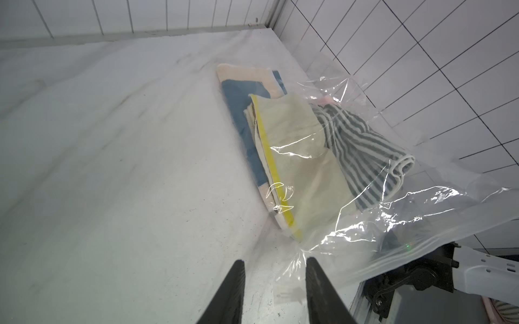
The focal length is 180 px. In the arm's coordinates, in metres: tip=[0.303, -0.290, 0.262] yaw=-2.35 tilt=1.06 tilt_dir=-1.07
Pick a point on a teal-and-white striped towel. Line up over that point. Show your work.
Teal-and-white striped towel: at (375, 163)
Spot straight below the gripper: (196, 270)
Error right in the image ≈ 0.280 m
Error up in the image ≈ 0.169 m
Image right, in the arm's axes = (cos(yaw), sin(yaw)) = (cos(-2.35), sin(-2.35)) = (-0.703, -0.711)
Image up, in the arm's axes = (-sin(yaw), cos(yaw)) = (0.711, -0.703)
Move = error right * image right + error up * image up = 0.280 * (-0.703, -0.711) + 0.169 * (0.711, -0.703) = (-0.077, -0.318) m
New position = tip + move = (0.303, -0.290) + (-0.077, -0.318) = (0.226, -0.608) m
Length of the move = sqrt((-0.077)^2 + (-0.318)^2) = 0.327 m
Lined up to begin with (within 0.02 m)? 0.327 >= 0.02, so no
